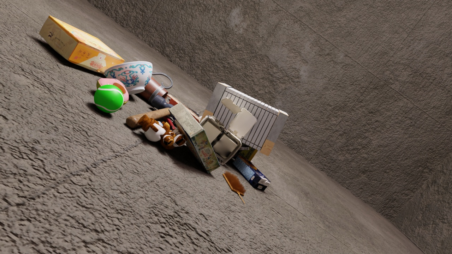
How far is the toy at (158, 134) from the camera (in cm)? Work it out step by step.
Opposite edges: (138, 121), (185, 144)
True span ~ 12.6 cm
Span in pixels = sqrt((185 - 138)**2 + (144 - 121)**2) = 52 px
Focal length ~ 320 px
Depth = focal length * true span / span in pixels = 320 * 12.6 / 52 = 77.5 cm
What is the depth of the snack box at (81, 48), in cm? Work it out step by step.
Opposite edges: (44, 23), (123, 62)
True span ~ 26.5 cm
Span in pixels = sqrt((123 - 44)**2 + (62 - 23)**2) = 88 px
Depth = focal length * true span / span in pixels = 320 * 26.5 / 88 = 96.4 cm
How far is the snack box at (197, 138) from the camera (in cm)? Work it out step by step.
Opposite edges: (177, 103), (212, 170)
True span ~ 19.8 cm
Span in pixels = sqrt((212 - 177)**2 + (170 - 103)**2) = 76 px
Depth = focal length * true span / span in pixels = 320 * 19.8 / 76 = 83.4 cm
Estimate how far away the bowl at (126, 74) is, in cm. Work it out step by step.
Opposite edges: (104, 74), (152, 74)
True span ~ 14.8 cm
Span in pixels = 152 - 104 = 48 px
Depth = focal length * true span / span in pixels = 320 * 14.8 / 48 = 98.7 cm
